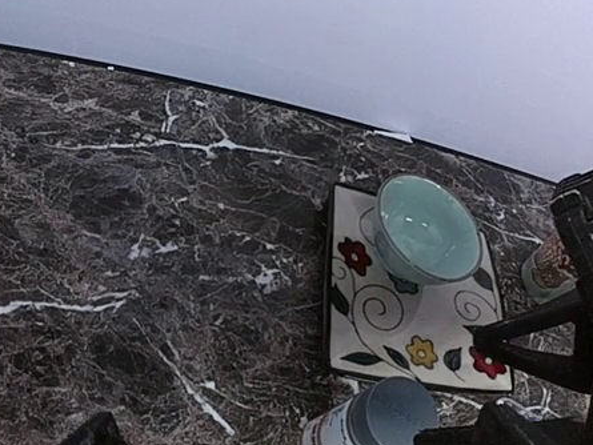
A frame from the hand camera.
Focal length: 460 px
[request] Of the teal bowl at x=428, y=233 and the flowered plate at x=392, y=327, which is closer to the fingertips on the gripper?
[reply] the flowered plate
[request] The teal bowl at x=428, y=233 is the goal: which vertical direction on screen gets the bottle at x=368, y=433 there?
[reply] up
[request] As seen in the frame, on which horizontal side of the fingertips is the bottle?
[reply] right
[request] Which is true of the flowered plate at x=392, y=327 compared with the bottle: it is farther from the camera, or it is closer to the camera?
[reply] farther
